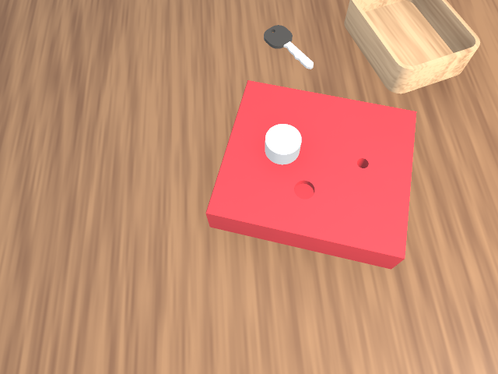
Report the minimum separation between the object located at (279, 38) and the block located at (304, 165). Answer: 4 centimetres.
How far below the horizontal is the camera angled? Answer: 64°.
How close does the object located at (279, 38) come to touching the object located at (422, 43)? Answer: 4 centimetres.
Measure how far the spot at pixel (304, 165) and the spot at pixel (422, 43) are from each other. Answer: 17 centimetres.
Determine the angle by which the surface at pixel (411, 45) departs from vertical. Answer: 90°.
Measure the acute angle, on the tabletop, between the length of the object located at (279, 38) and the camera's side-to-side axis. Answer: 52°.
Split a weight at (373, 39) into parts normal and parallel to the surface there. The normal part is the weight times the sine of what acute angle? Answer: 0°.
